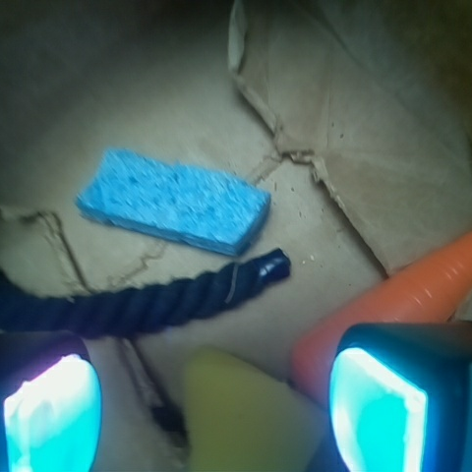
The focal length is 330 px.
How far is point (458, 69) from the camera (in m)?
0.118
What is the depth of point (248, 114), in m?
0.141
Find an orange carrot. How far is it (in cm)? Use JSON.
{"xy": [426, 292], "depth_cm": 11.0}
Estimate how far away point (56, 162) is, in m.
0.143
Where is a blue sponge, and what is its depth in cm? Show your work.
Location: (194, 206)
Edge pixels: (164, 238), (182, 165)
Span in pixels = sqrt((182 - 164)^2 + (238 - 165)^2) = 75 px
Physical span ≈ 2.9 cm
Depth = focal length * physical span / span in pixels = 330 * 2.9 / 75 = 12.8 cm
